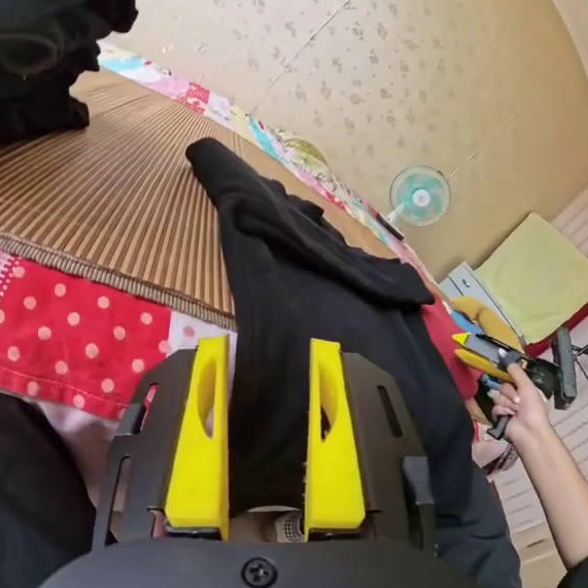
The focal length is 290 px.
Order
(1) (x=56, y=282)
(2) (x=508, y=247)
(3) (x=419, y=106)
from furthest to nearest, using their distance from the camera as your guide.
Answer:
(2) (x=508, y=247), (3) (x=419, y=106), (1) (x=56, y=282)

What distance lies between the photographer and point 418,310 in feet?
2.312

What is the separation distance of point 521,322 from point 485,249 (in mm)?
937

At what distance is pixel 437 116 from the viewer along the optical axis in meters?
2.041

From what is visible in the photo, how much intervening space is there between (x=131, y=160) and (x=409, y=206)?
2.159 metres

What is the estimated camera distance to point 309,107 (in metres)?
1.945

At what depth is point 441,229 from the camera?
272.9 centimetres

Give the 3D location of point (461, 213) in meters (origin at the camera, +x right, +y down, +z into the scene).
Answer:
(1.674, -0.858, 2.639)

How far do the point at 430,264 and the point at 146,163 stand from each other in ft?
10.096

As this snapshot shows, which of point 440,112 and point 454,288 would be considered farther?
point 454,288

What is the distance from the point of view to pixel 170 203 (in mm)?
394

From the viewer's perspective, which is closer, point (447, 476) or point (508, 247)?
point (447, 476)

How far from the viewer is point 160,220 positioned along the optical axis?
346 millimetres

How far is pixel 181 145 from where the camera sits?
624 millimetres

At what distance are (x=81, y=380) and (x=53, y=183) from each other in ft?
0.827

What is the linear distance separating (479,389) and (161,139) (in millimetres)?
1204

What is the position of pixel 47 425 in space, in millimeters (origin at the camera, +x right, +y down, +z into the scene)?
(-204, 99, 167)

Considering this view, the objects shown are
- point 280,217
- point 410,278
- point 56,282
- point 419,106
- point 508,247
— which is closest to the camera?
point 56,282

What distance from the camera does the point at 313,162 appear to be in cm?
180.2

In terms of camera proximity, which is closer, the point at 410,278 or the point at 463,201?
the point at 410,278

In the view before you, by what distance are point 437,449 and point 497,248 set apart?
10.503 ft

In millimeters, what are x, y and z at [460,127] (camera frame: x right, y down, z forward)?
(1426, -1487, 2097)

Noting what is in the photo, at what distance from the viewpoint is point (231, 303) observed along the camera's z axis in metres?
0.318
